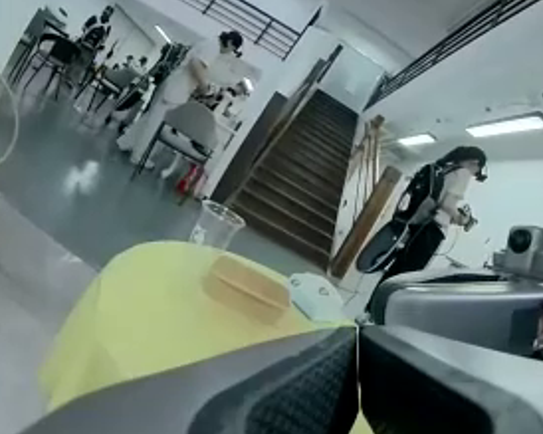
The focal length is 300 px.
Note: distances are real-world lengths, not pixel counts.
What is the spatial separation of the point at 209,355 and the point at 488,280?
35.7 cm

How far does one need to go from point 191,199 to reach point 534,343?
2.957 m

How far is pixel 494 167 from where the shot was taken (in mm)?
2961

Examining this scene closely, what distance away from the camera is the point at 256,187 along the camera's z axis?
3499mm

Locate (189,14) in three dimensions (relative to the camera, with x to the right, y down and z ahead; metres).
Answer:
(-2.077, -4.443, 6.032)

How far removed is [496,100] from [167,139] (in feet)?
11.195

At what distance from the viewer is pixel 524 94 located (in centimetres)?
213.0

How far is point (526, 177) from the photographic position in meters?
2.379

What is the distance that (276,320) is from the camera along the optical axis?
1.849ft

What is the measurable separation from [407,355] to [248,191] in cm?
337.7

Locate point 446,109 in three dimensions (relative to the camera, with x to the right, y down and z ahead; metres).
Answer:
(2.361, -1.473, 3.450)

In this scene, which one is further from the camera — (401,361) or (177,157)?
(177,157)

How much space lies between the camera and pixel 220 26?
6116 mm

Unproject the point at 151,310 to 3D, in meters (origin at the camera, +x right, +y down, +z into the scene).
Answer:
(-0.170, 0.130, 0.425)

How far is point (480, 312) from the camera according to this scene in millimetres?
112

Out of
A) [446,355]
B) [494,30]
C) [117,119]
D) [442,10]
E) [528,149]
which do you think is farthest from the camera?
[442,10]

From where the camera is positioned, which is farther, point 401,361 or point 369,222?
point 369,222

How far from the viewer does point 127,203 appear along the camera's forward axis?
210.5 centimetres

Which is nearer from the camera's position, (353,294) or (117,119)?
(353,294)

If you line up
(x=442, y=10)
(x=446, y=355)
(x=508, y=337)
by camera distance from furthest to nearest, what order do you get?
1. (x=442, y=10)
2. (x=508, y=337)
3. (x=446, y=355)

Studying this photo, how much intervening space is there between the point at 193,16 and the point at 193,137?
17.965 ft

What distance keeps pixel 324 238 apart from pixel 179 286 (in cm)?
294.3

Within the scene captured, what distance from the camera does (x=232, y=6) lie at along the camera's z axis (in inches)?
237.34
